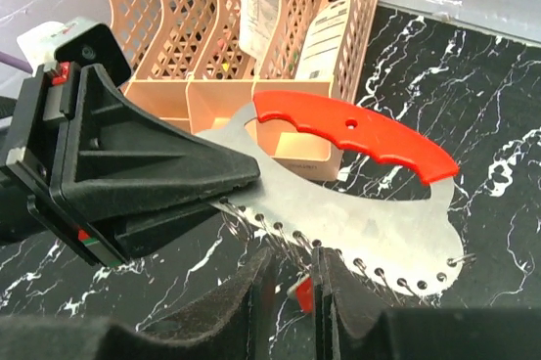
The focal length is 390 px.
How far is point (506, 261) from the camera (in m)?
0.346
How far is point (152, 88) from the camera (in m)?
0.439
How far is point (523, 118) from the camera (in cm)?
40.6
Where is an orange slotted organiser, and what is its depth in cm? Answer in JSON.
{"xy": [174, 23], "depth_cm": 50.4}
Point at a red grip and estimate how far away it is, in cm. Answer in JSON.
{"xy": [353, 128], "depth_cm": 20.2}
